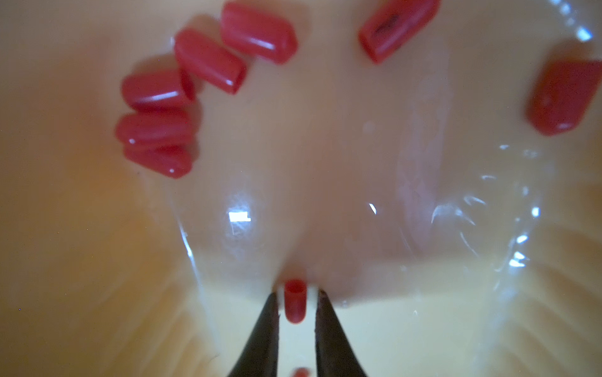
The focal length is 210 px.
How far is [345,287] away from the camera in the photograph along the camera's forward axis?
0.306 feet

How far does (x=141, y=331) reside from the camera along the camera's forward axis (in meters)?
0.074

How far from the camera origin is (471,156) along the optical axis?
2.76 inches

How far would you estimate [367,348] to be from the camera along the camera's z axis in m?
0.109

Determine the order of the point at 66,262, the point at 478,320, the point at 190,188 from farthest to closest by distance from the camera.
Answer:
the point at 478,320 → the point at 190,188 → the point at 66,262

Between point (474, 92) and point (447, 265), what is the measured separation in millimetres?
61

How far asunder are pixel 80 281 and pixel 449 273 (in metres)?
0.125

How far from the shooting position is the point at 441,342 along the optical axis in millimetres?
107

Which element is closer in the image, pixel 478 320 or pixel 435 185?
pixel 435 185

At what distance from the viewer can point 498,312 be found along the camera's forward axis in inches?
3.79

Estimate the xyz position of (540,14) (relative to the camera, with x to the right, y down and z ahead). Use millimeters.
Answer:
(60, -41, 55)

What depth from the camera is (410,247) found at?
0.278 ft

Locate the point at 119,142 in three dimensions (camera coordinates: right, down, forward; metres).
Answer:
(-0.055, -0.013, 0.063)

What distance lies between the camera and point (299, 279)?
91 mm

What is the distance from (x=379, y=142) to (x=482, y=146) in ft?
0.106

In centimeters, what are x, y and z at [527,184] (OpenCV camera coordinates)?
(7.6, -0.1, 7.3)

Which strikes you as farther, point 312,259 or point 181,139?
point 312,259

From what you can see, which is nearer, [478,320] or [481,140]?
[481,140]

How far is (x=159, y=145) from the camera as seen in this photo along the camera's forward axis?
60mm

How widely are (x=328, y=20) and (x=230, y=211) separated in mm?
63

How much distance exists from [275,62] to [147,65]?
0.118 ft

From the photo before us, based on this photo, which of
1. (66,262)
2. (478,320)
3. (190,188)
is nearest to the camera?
(66,262)
